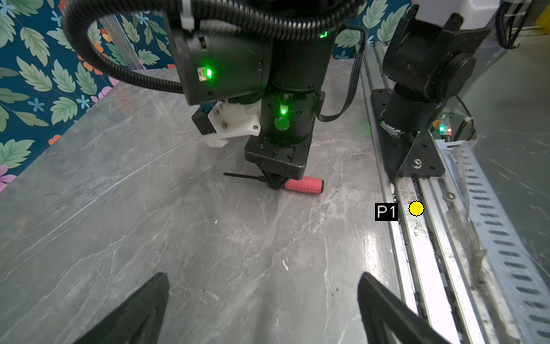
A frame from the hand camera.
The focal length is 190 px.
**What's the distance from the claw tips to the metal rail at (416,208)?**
Roughly 25.5 centimetres.

